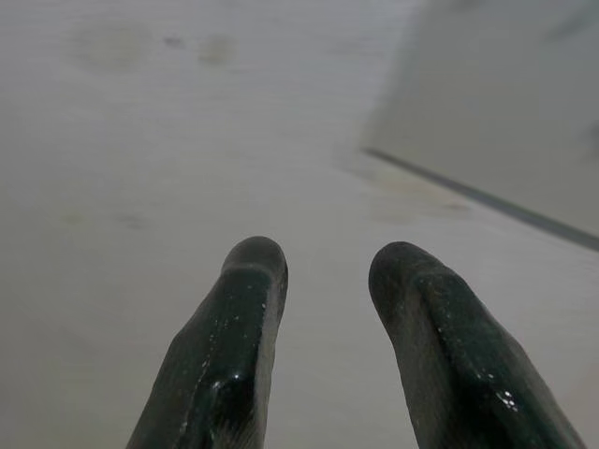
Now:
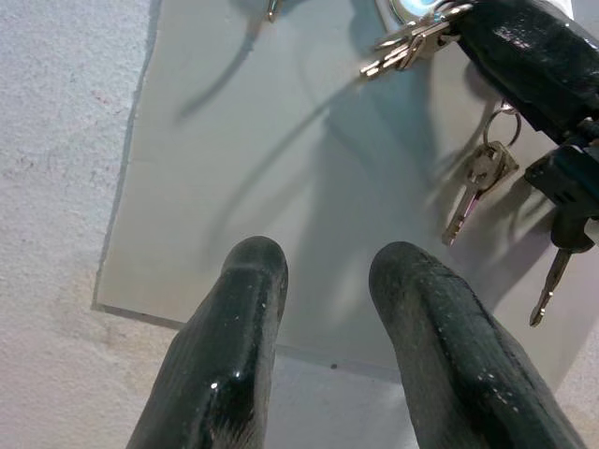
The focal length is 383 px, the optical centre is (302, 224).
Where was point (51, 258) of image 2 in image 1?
[343, 108]
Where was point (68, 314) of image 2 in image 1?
[345, 150]
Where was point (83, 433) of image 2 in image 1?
[333, 239]
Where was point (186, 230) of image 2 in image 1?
[439, 93]
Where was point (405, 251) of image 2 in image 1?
on the gripper
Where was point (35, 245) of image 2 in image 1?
[336, 98]
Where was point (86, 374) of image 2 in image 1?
[345, 196]
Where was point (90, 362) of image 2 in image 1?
[350, 187]
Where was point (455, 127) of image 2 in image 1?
out of view
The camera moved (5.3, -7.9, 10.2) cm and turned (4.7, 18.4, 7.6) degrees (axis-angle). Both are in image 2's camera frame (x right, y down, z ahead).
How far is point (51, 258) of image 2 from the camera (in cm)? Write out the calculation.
Same point in image 1: (343, 108)
Lens distortion: small
With the camera's turn undone = (343, 108) rotated by (-4.7, -18.4, -7.6) degrees = (205, 143)
Parallax in x = 205 - 51 = 154 px
Pixels from centre = 205 - 302 = -97 px
Depth = (focal length * move right - pixels from centre * move ahead) / parallax = (383 * 5.3 - (-97) * 10.2) / 154 = (2029.9 - (-989.4)) / 154 = 3019.3 / 154 = 19.6 cm
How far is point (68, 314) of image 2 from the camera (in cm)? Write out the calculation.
Same point in image 1: (345, 150)
Lens distortion: small
With the camera's turn undone = (345, 150) rotated by (-4.7, -18.4, -7.6) degrees = (213, 184)
Parallax in x = 213 - 68 = 145 px
Pixels from centre = 213 - 302 = -89 px
Depth = (focal length * move right - pixels from centre * move ahead) / parallax = (383 * 5.3 - (-89) * 10.2) / 145 = (2029.9 - (-907.8)) / 145 = 2937.7 / 145 = 20.3 cm
